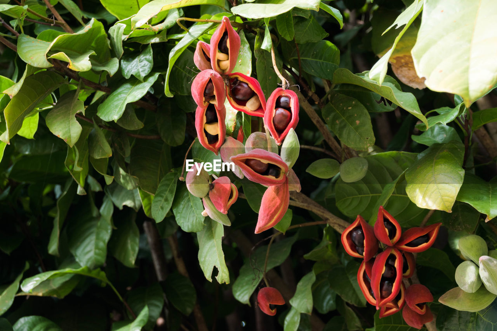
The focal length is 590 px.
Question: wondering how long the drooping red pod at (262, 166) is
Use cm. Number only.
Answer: 5.6

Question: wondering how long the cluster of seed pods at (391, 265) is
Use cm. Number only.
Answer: 15.2

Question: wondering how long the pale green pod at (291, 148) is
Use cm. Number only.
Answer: 4.0

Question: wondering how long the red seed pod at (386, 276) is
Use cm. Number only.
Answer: 7.0

